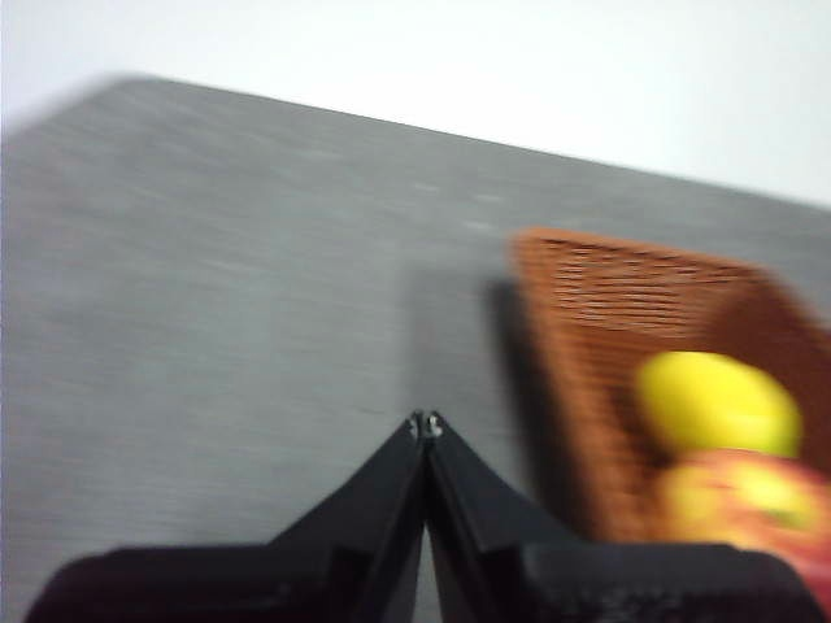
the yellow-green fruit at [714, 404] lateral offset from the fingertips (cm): right 13.3
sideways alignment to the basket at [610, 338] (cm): right 12.5
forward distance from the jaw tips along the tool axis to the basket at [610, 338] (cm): 26.3
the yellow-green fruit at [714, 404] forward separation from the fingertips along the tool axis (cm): 13.8
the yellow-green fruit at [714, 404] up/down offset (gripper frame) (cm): down 6.5
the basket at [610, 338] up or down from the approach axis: down
